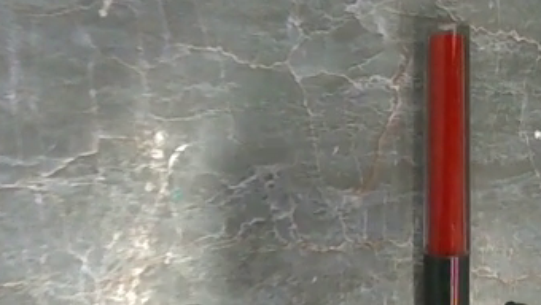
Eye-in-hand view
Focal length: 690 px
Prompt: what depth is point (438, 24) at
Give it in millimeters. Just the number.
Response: 200

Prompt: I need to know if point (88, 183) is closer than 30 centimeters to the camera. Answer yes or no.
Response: yes

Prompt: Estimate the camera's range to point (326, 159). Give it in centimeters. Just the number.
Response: 20.3

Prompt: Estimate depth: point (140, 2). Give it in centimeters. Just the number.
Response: 20.2

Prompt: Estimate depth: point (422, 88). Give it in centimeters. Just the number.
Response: 20.1

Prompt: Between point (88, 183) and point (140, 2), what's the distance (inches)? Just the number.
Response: 2.1

